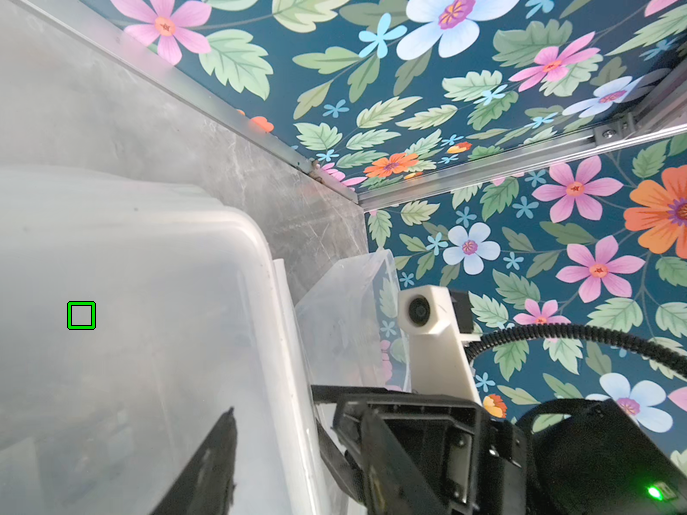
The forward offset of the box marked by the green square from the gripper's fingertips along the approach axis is 4 cm.
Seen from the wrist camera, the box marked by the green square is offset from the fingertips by 10 cm to the left.
